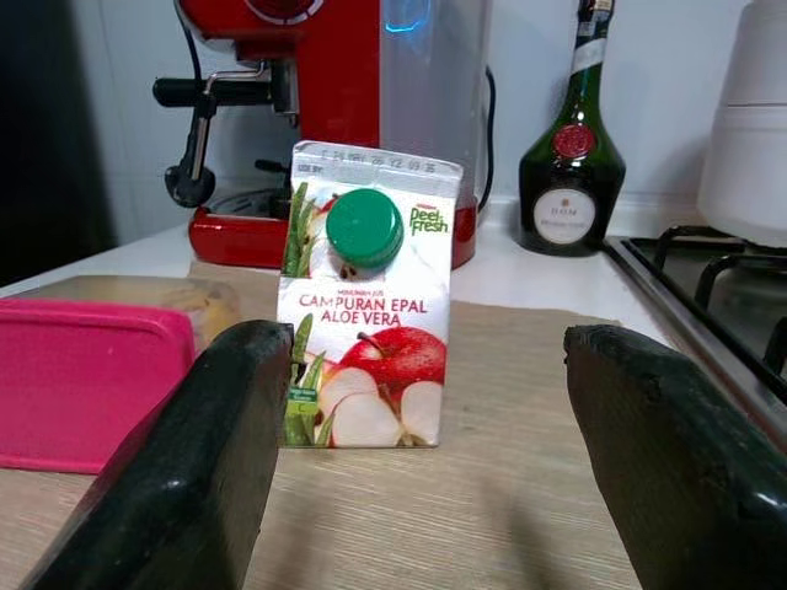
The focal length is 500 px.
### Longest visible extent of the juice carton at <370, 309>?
It comes to about 11.7 cm.

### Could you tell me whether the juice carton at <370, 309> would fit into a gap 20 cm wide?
yes

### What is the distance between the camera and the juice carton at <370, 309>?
18.7 cm from the camera.

